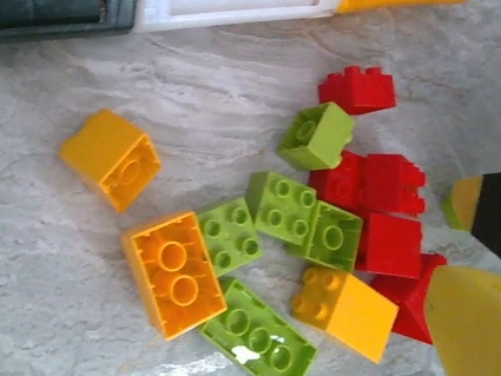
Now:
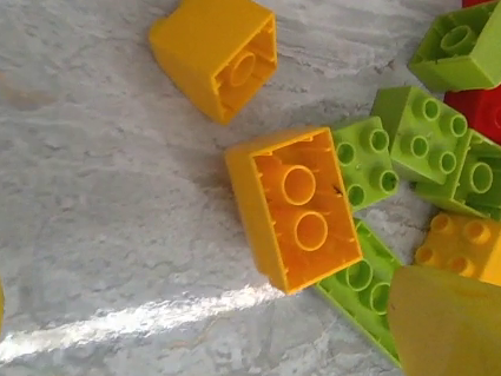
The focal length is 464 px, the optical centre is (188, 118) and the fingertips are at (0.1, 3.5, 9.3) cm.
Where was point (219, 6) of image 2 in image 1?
[108, 128]
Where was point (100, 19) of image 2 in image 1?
[25, 140]
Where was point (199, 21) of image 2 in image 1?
[94, 140]
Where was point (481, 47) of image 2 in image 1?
[316, 140]
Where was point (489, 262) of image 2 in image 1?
[337, 305]
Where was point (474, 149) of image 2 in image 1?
[326, 215]
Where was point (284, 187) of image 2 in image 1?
[161, 259]
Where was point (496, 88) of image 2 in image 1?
[338, 167]
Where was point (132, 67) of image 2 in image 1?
[50, 174]
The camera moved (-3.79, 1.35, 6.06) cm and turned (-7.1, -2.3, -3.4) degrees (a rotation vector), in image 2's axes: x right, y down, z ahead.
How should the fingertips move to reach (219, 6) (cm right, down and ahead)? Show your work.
Same point in image 1: (108, 128)
Lens distortion: small
Without the rotation = (108, 128) rotated by (7.1, 2.3, 3.4) degrees = (128, 66)
Shift in x = 128 - 219 = -91 px
Pixels from centre = 128 - 188 = -60 px
Depth = (focal length * move right - pixels from centre * move ahead) / shift = (464 * (-3.79) - (-60) * 6.06) / (-91) = (-1758.56 - (-363.6)) / (-91) = -1394.96 / (-91) = 15.3 cm
Right of the camera = (x - centre x) * depth / focal length = (219 - 188) * 15.3 / 464 = 1.0 cm
Down from the camera = (y - centre y) * depth / focal length = (6 - 118) * 15.3 / 464 = -3.7 cm
Offset = (right, down, depth) - fingertips = (1.0, -3.7, 15.3) - (0.1, 3.5, 9.3) = (0.9, -7.2, 6.0) cm
Between the fingers? no
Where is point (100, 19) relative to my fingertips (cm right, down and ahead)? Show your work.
Same point in image 1: (25, 140)
Lens distortion: small
Without the rotation = (25, 140) rotated by (7.1, 2.3, 3.4) degrees = (46, 73)
Shift in x = 46 - 100 = -54 px
Pixels from centre = 46 - 188 = -142 px
Depth = (focal length * move right - pixels from centre * move ahead) / shift = (464 * (-3.79) - (-142) * 6.06) / (-54) = (-1758.56 - (-860.52)) / (-54) = -898.04 / (-54) = 16.6 cm
Right of the camera = (x - centre x) * depth / focal length = (100 - 188) * 16.6 / 464 = -3.1 cm
Down from the camera = (y - centre y) * depth / focal length = (19 - 118) * 16.6 / 464 = -3.5 cm
Offset = (right, down, depth) - fingertips = (-3.1, -3.5, 16.6) - (0.1, 3.5, 9.3) = (-3.2, -7.0, 7.3) cm
Between the fingers? no
